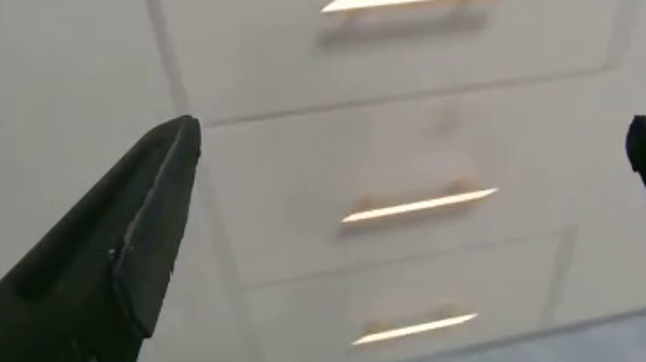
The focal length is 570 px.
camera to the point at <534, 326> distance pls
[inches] 31.2 in
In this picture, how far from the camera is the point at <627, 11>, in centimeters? 48.9 cm
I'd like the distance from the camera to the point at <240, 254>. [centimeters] 60.5 cm
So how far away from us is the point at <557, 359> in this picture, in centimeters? 92.1 cm
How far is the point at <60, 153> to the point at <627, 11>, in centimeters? 50.9 cm
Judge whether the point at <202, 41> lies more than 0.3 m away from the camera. yes
